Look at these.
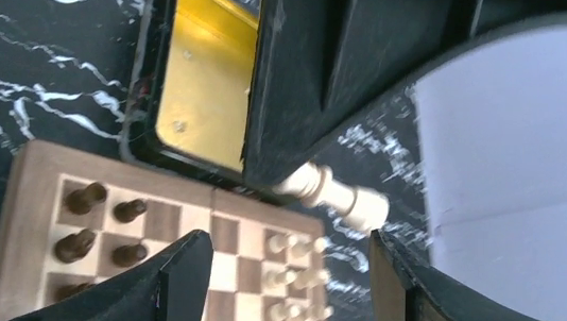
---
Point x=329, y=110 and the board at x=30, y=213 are 227 millimetres apart.
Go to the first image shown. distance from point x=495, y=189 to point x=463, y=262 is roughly 119 millimetres
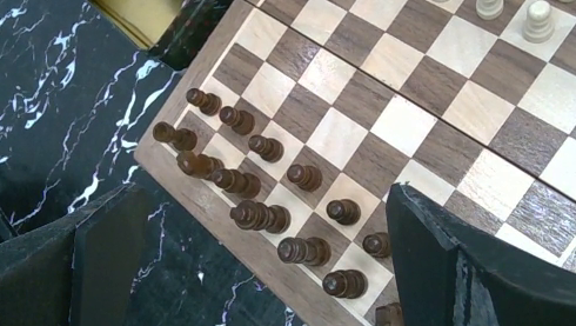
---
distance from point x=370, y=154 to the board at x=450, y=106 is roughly 54 millimetres
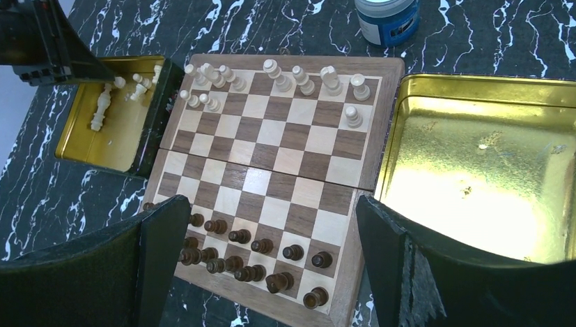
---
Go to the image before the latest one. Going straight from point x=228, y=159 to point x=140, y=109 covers 118 millimetres.
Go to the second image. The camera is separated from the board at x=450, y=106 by 294 millimetres.
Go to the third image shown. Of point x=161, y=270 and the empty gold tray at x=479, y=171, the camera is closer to point x=161, y=270.
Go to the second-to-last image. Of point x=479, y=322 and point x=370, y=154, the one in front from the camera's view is point x=479, y=322.
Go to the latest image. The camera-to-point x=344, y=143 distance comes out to 312 millimetres.
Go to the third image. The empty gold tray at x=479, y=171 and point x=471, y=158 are 13 millimetres apart.
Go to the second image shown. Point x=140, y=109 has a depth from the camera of 421 millimetres.
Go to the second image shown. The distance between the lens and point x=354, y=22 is 329 millimetres.
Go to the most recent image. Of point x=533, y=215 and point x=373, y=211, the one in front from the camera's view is point x=373, y=211.
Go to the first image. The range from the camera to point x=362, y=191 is 176 millimetres.
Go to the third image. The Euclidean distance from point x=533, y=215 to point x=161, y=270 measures 294 millimetres.
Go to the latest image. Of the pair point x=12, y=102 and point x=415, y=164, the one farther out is point x=12, y=102.
